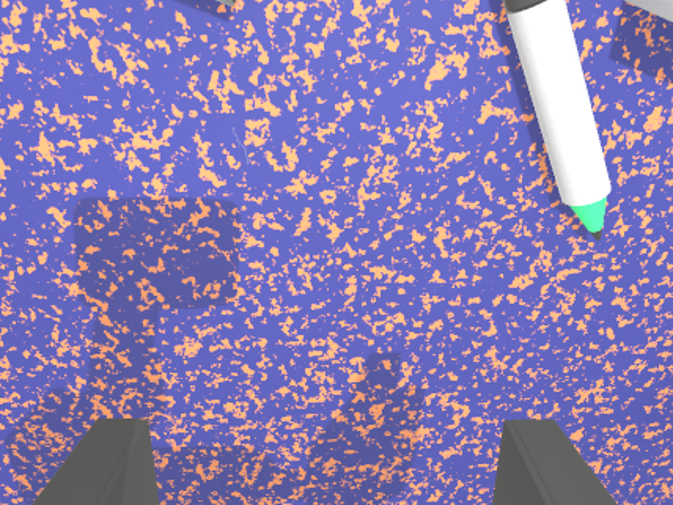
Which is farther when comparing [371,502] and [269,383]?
[371,502]

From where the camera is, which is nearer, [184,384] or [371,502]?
[184,384]

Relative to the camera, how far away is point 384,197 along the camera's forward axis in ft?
0.610

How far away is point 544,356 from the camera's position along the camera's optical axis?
0.222 m

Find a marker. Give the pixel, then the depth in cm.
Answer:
(557, 87), 15.8 cm

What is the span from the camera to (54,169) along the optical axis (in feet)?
0.570

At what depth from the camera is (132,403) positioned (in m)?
0.218

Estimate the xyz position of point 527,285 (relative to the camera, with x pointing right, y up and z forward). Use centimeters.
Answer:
(7.5, -1.3, 20.6)

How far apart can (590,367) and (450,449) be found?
72mm

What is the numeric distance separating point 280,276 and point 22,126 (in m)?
0.098

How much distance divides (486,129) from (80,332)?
0.553ft

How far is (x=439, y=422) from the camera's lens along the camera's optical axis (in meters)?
0.234

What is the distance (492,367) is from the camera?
0.223m

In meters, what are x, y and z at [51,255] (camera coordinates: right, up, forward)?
(-0.103, -0.001, 0.187)

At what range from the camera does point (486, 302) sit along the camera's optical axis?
20.8 centimetres

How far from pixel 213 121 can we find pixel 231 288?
63 millimetres

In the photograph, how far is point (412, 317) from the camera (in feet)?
0.685

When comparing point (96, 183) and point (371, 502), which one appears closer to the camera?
point (96, 183)
